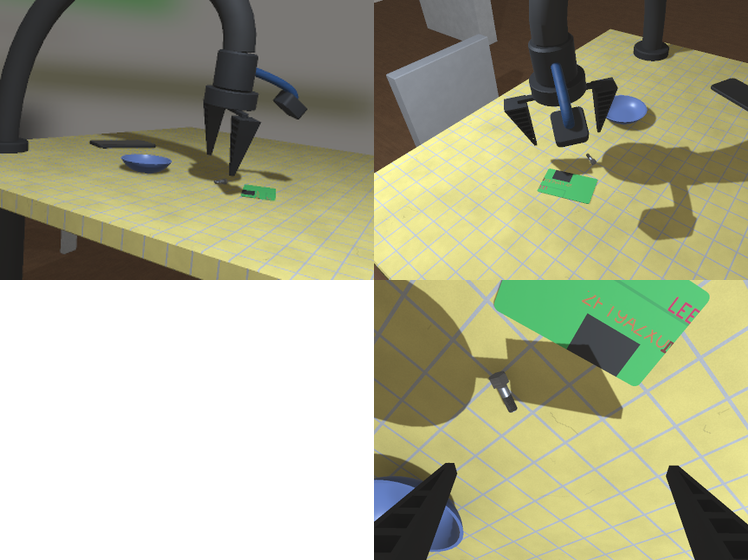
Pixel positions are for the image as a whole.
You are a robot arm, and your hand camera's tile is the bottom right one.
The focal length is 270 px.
In the real scene, the surface at x=725, y=282 and the bolt at pixel x=503, y=389 are separated by 0.12 metres, point to point.
Measured from the camera, the closer of the bowl at pixel x=388, y=495 and the surface at x=439, y=297 is the surface at x=439, y=297.
The distance from the camera to the surface at x=600, y=456 is 0.18 metres.
The distance from the camera to the bolt at pixel x=503, y=389 is 0.15 metres.
In terms of distance to the camera, between the surface at x=725, y=282 and the surface at x=601, y=482 the larger belongs to the surface at x=601, y=482.
